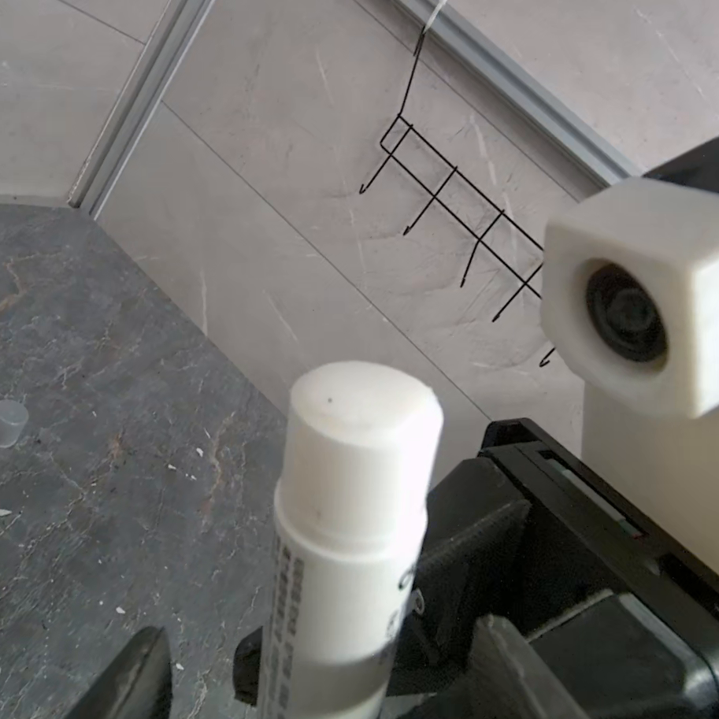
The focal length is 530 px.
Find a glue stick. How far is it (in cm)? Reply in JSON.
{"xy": [350, 499], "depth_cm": 7.4}
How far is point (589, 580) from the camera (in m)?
0.12
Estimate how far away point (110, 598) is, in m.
0.38
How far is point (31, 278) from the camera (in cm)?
57.9
